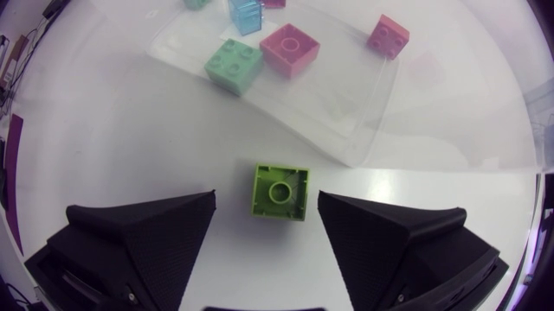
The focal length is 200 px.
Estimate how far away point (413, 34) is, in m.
0.167
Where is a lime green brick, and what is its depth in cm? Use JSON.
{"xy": [280, 195], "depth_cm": 11.4}
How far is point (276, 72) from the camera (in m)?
0.150
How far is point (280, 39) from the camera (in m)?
0.130
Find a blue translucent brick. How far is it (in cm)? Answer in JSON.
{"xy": [245, 9], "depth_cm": 13.8}
